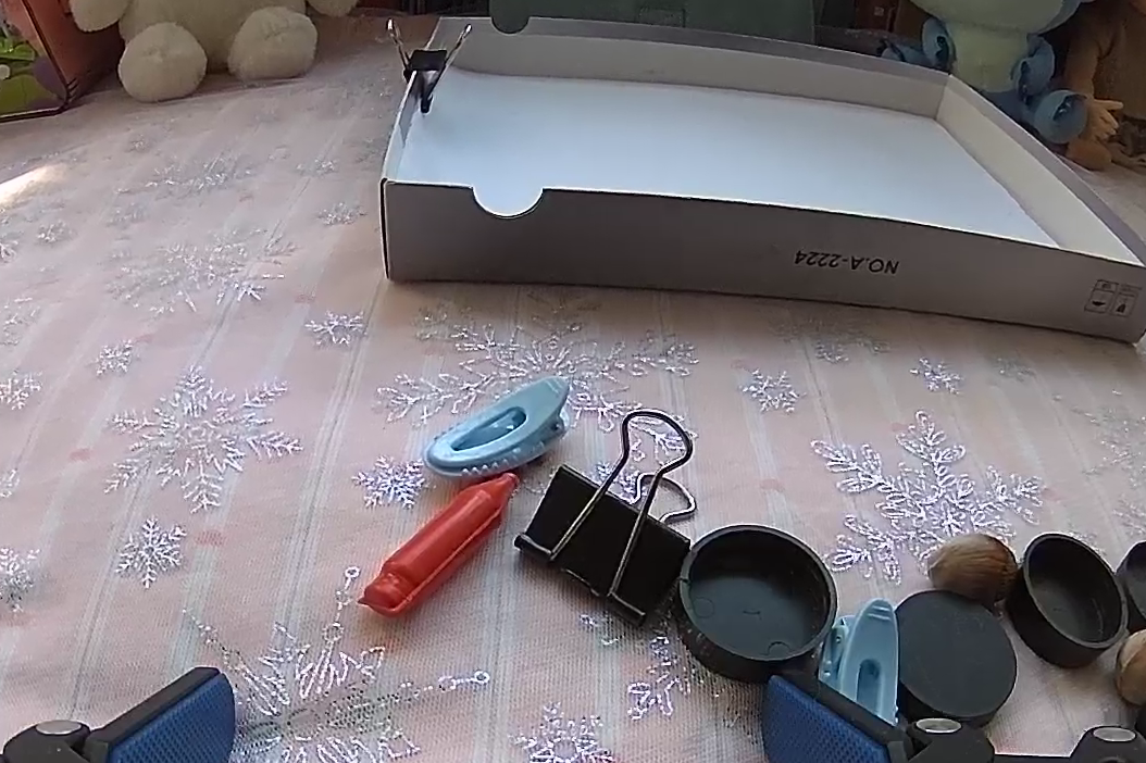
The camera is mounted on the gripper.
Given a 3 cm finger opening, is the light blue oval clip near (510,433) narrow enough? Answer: Yes
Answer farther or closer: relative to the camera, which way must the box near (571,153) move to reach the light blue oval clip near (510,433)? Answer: closer
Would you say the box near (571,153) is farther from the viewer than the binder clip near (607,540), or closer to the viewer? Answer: farther
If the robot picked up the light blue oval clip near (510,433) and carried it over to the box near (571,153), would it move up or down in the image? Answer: up
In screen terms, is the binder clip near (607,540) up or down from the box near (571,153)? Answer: down
